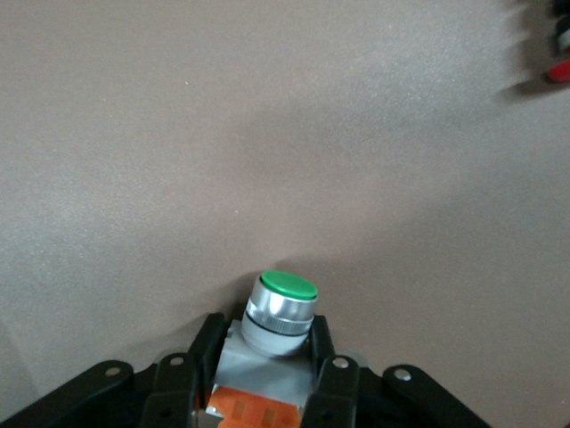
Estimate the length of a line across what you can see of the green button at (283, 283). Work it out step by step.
Physical span ~ 2.4 cm
Edges: (260, 276), (316, 294)
Span in the image = sqrt((316 - 260)**2 + (294 - 276)**2) = 59 px
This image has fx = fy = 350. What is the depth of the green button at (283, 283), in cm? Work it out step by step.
Depth = focal length * physical span / span in the image = 350 * 2.4 / 59 = 14.2 cm
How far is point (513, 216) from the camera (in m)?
0.162
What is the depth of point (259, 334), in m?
0.136
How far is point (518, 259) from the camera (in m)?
0.165
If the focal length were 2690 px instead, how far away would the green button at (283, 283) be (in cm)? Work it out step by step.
Depth = focal length * physical span / span in the image = 2690 * 2.4 / 59 = 109.4 cm
